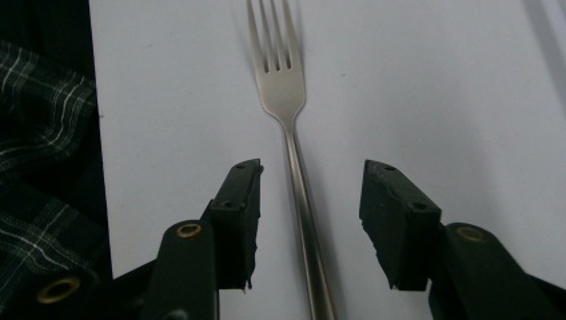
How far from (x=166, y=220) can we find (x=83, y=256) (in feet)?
0.319

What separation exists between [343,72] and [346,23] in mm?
29

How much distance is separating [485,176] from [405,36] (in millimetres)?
81

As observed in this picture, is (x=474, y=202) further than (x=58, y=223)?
No

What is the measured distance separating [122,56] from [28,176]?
0.126 metres

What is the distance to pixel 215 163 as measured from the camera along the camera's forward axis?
143 millimetres

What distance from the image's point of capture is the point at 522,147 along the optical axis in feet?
0.456

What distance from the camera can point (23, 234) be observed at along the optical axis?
186mm

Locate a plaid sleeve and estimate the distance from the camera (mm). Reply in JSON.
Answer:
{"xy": [39, 134], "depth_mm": 213}

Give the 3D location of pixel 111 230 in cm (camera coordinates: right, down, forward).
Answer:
(-8.2, 3.3, 13.8)

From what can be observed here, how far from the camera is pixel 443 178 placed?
13.8 centimetres

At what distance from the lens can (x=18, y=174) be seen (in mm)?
199

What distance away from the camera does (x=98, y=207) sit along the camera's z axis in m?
0.206

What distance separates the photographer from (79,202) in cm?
20.7

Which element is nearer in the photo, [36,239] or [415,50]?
[415,50]

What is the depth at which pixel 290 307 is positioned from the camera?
129 millimetres

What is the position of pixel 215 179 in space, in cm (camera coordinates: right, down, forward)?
(-3.3, 0.9, 14.1)
